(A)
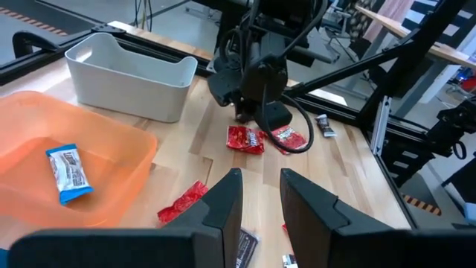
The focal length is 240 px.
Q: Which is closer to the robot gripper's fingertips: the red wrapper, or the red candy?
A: The red wrapper.
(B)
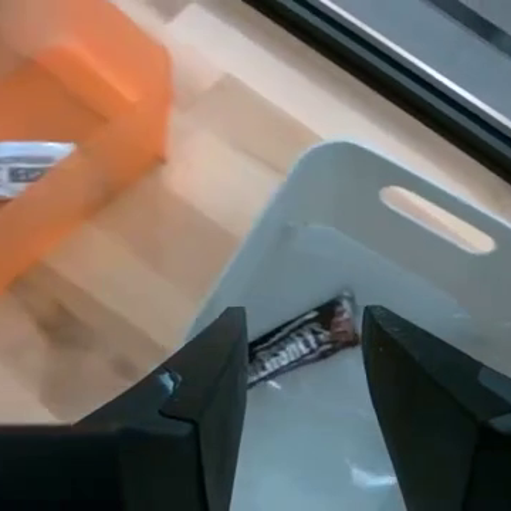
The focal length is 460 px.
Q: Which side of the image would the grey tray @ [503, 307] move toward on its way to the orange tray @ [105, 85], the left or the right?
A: Left.
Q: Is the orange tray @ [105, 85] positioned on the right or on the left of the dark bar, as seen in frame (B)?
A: Left.
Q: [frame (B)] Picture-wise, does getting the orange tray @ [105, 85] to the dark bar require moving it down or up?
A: Down.
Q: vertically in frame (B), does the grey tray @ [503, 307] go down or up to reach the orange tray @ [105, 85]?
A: Up.
